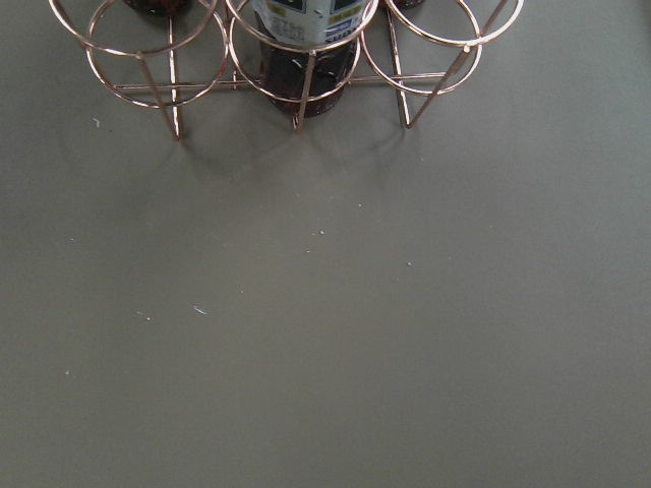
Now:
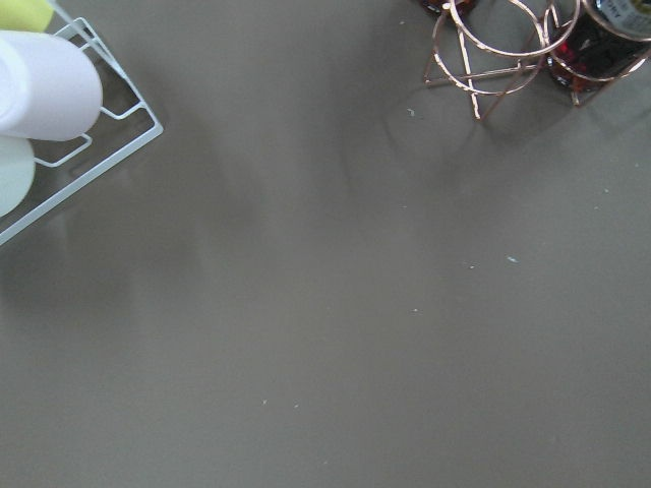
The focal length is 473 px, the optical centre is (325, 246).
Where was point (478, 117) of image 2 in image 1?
[177, 135]
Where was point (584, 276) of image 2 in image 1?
[285, 332]
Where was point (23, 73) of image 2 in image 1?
out of view
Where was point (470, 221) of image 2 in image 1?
[154, 260]
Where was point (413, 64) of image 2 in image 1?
[108, 66]
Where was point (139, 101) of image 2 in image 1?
out of view
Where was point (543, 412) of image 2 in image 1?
out of view
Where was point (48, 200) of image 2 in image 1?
out of view
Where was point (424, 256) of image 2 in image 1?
[89, 302]
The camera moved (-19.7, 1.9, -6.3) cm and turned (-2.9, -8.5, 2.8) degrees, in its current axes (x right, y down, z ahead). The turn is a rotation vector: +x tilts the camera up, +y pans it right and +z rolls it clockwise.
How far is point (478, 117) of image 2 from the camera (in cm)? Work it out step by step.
Same point in image 1: (177, 135)
Lens distortion: small
Corrected for the turn = (177, 135) rotated by (2.9, 8.5, -2.8) degrees = (244, 119)
Shift in x = 244 - 478 = -234 px
Pixels from centre = 244 - 325 = -81 px
Depth = (focal length * move right - pixels from centre * move ahead) / shift = (473 * (-19.7) - (-81) * (-6.3)) / (-234) = (-9318.1 - 510.3) / (-234) = -9828.4 / (-234) = 42.0 cm
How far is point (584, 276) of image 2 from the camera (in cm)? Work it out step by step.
Same point in image 1: (285, 332)
Lens distortion: small
Corrected for the turn = (285, 332) rotated by (2.9, 8.5, -2.8) degrees = (359, 307)
Shift in x = 359 - 584 = -225 px
Pixels from centre = 359 - 325 = 34 px
Depth = (focal length * move right - pixels from centre * move ahead) / shift = (473 * (-19.7) - 34 * (-6.3)) / (-225) = (-9318.1 - (-214.2)) / (-225) = -9103.9 / (-225) = 40.5 cm
